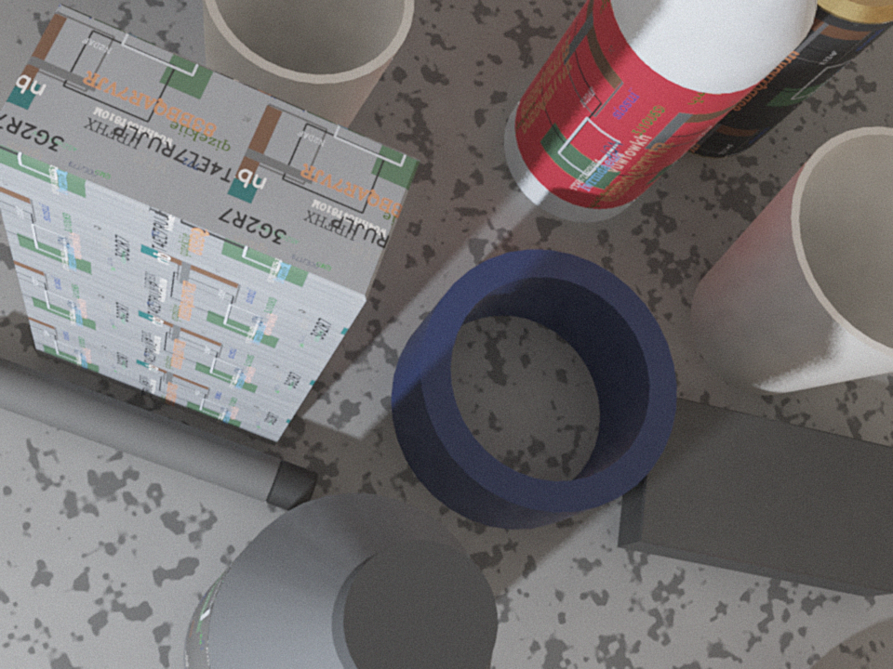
Tell me how far into the scene the surface at <349, 19> sits, measured from the camera. A rough figure will do. Say it as you would aloud.
sixteen inches
Which has the larger distance to the camera, the cup seen at <775, 289> or the box seen at <187, 225>?
the cup
Could you figure out which of the surface at <242, 266> and the surface at <538, 141> is farther away?
the surface at <538, 141>
Report the point-to-point distance between the box seen at <187, 225> and the cup seen at <775, 289>. A rough figure will do. Say it as you would aloud.
nine inches
How far is the surface at <566, 643> from where the picture was taken? A rough figure will do. Say it as you would aloud.
seventeen inches
distance from camera to the surface at <519, 336>? A rough figure will do. Say it as you would aloud.
eighteen inches
